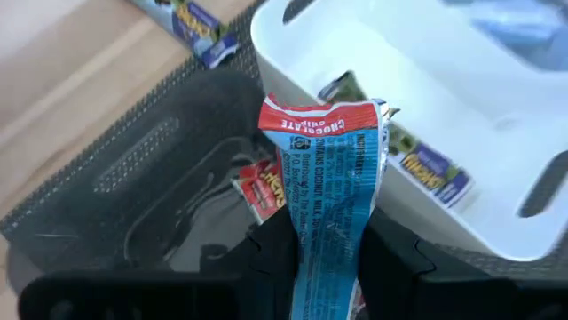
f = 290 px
Comparing how far the black tray located at (133, 186) and the red-and-blue bar located at (330, 169) are from the camera, the farther is the black tray.
In camera coordinates, the surface at (340, 180) has a depth of 7 centimetres.
The distance from the camera to the surface at (97, 184) comes out to 15 centimetres.
Relative to the camera, the surface at (364, 192) sits at a depth of 7 centimetres.
From the camera's viewpoint, the farther of the surface at (413, 161) and the surface at (319, 48) is the surface at (319, 48).
